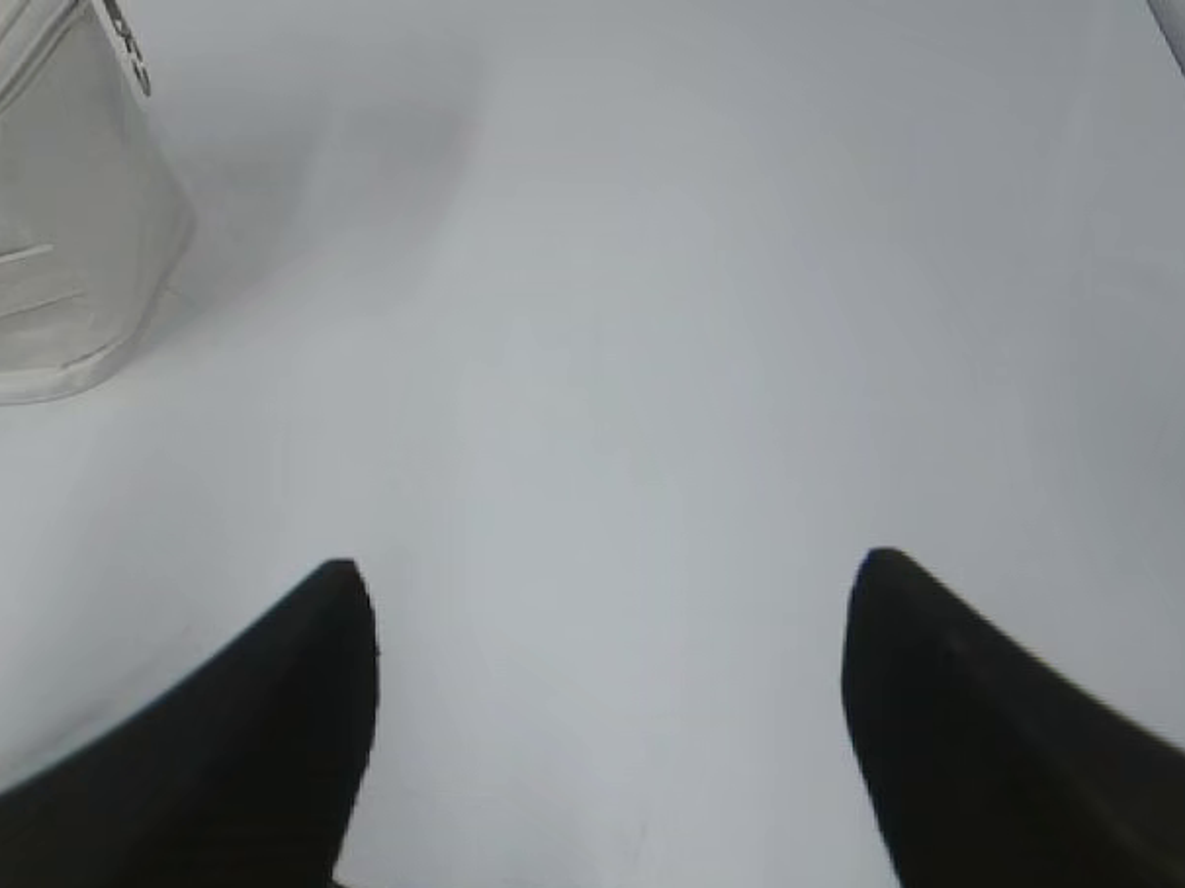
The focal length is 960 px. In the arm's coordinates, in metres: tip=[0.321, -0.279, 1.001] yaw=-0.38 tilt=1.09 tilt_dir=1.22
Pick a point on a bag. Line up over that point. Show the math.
Bag: pixel (63, 218)
Spot straight below the gripper: below the picture
Offset right in the picture ≈ -0.215 m
Offset up in the picture ≈ 0.245 m
Picture right, in the arm's axes = (cos(yaw), sin(yaw)) = (cos(-0.38), sin(-0.38)) = (0.929, -0.371)
Picture up, in the arm's axes = (-sin(yaw), cos(yaw)) = (0.371, 0.929)
Move = offset right × picture right + offset up × picture up = -0.215 × (0.929, -0.371) + 0.245 × (0.371, 0.929) = (-0.109, 0.307) m
Goal = tip + move = (0.321, -0.279) + (-0.109, 0.307) = (0.212, 0.028) m
Length of the move = √((-0.109)² + 0.307²) = 0.326 m
Lined up before the move (within 0.02 m)? 0.326 ≥ 0.02, so no
